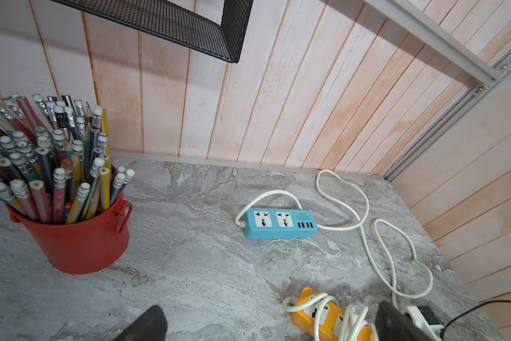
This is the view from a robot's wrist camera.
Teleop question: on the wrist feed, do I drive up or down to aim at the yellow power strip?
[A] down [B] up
[A] down
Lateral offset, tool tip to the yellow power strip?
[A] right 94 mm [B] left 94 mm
[A] right 94 mm
